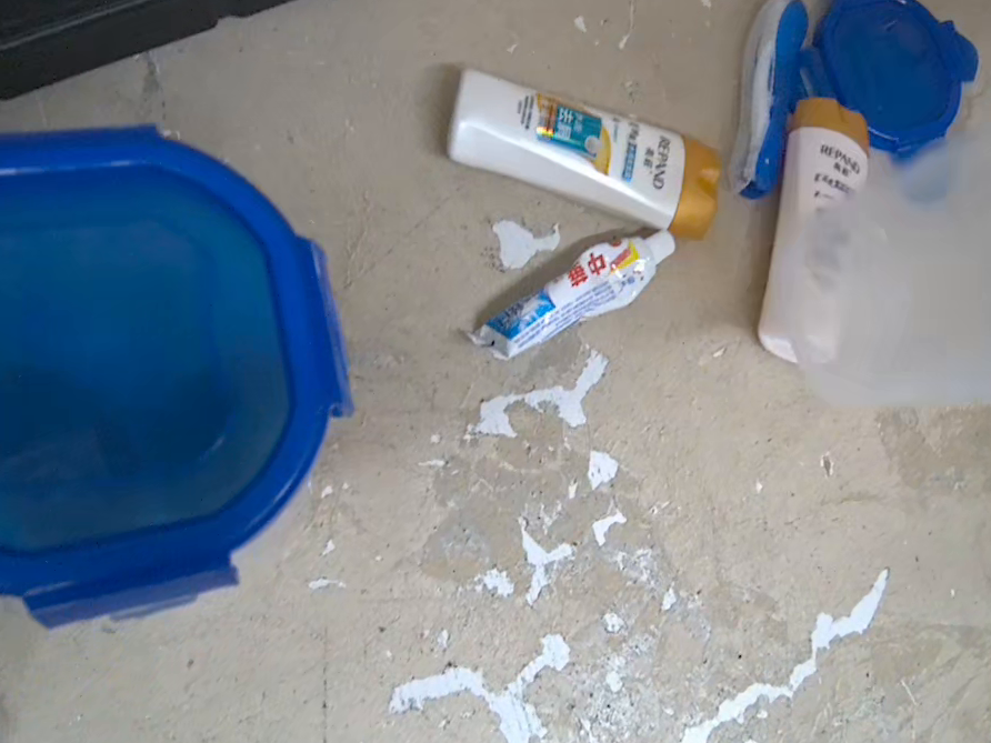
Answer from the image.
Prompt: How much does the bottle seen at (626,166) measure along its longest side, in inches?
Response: ~4.6 inches.

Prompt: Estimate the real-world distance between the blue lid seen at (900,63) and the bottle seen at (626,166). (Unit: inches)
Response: ~7.4 inches.

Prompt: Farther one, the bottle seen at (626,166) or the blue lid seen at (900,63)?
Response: The blue lid.

